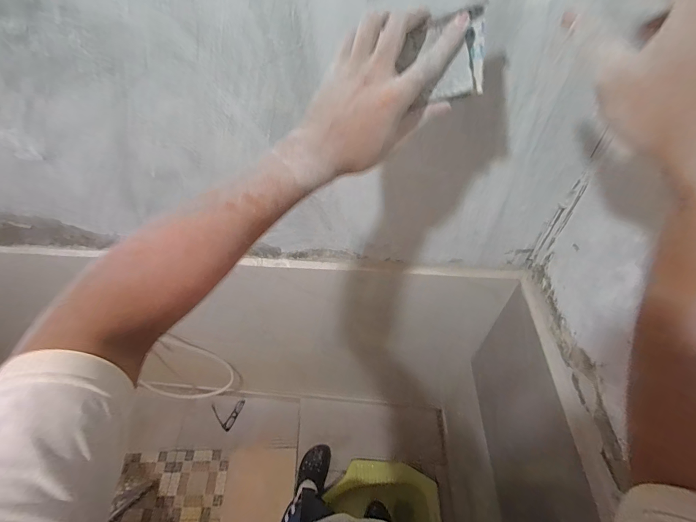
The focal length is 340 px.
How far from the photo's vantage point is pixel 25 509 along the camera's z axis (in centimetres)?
18.1

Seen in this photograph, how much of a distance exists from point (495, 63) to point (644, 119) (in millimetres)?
211

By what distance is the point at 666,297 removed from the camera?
23.4 centimetres

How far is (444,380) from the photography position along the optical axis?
1406 mm

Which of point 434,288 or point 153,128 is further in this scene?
point 434,288

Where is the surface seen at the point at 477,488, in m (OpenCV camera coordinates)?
(0.474, 0.832, 1.226)

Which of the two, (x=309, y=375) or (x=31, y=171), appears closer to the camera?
(x=31, y=171)

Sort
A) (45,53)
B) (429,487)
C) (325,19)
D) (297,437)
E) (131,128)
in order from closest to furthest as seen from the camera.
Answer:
1. (325,19)
2. (45,53)
3. (131,128)
4. (429,487)
5. (297,437)

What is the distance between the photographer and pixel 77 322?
26.0cm

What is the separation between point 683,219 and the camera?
0.21 meters

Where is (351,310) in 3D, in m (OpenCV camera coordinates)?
(0.016, 0.228, 1.543)

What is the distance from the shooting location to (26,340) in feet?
0.80

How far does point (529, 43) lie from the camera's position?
0.35 meters

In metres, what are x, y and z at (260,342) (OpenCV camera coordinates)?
(-0.409, 0.380, 1.569)

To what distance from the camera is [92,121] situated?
489 millimetres

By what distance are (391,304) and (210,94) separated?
3.945 feet

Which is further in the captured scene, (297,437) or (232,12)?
(297,437)

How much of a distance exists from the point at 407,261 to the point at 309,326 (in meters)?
1.00

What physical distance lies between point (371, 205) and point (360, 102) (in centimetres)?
29.2

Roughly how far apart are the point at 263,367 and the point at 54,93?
4.396ft

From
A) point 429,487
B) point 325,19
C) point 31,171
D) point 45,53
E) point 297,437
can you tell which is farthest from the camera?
point 297,437

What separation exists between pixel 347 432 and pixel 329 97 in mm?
1411

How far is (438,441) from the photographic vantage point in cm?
137.3
